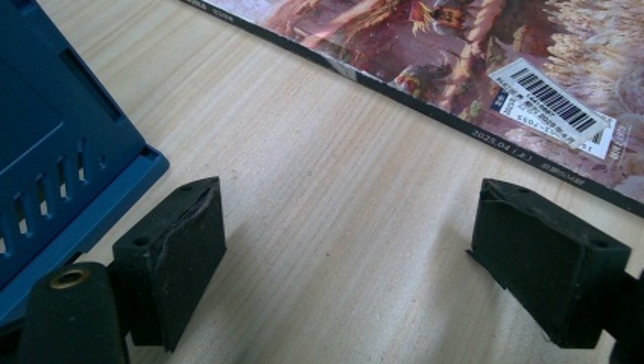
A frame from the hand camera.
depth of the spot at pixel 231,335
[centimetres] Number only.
9
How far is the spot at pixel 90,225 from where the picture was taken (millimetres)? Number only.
100
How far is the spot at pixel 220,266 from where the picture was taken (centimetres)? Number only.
10
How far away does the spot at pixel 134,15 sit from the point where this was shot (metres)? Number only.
0.16
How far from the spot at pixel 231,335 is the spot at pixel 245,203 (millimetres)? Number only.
40
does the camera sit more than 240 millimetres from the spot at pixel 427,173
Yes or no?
No.
